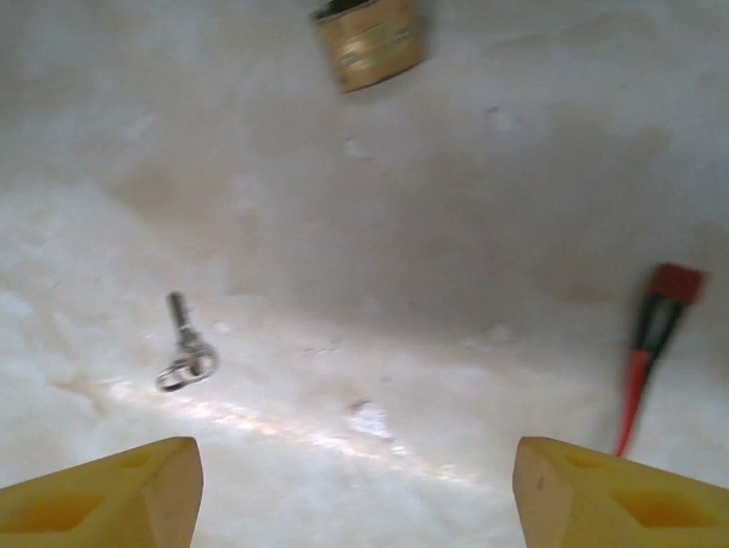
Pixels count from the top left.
What is the distance between the small silver key seen at 186,350 and the surface at 135,457, measured point to point? Answer in a sentence.
Answer: The distance separating the small silver key seen at 186,350 and the surface at 135,457 is roughly 10.0 centimeters.
the surface at 135,457 or the surface at 516,322 nearer to camera
Answer in a sentence.
Answer: Of the surface at 135,457 and the surface at 516,322, nearest the camera position is the surface at 135,457.
How far back from the lens is the small silver key seen at 186,350? Answer in a sentence.
Answer: Along the camera's viewing axis, the small silver key seen at 186,350 is 17.7 centimeters out.
The surface at 1,202 is how far from the surface at 516,322? Answer in a sentence.
Answer: The surface at 516,322 and the surface at 1,202 sit about 19.7 centimeters from each other.
Depth of the surface at 638,275 from the viewer? Answer in a sentence.
Answer: In this image, the depth of the surface at 638,275 is roughly 16.5 centimeters.
